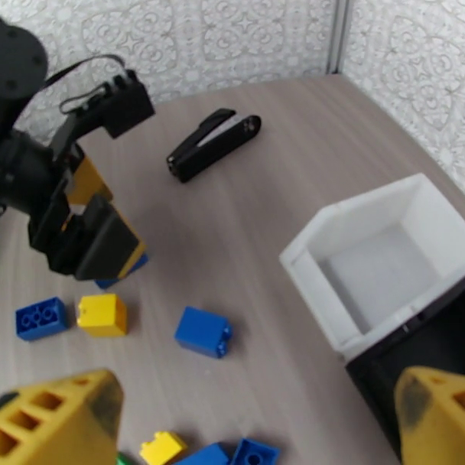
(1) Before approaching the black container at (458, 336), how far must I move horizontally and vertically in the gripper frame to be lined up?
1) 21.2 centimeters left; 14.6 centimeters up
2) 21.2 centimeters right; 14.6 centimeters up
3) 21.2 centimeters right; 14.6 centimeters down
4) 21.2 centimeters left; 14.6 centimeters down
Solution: 3
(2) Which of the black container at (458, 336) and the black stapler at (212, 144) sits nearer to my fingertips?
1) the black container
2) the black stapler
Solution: 1
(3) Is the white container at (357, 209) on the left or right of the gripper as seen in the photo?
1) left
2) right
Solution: 2
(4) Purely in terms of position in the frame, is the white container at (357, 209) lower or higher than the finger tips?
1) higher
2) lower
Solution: 1
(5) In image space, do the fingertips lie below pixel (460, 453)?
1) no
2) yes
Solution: 1
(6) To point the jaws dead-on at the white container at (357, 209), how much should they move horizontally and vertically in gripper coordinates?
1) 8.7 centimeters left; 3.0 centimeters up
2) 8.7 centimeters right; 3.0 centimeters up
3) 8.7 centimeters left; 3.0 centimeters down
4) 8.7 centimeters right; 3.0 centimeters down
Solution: 4
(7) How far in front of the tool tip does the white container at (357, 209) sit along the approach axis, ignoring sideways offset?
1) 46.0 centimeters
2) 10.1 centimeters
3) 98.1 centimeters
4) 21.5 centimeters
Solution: 4
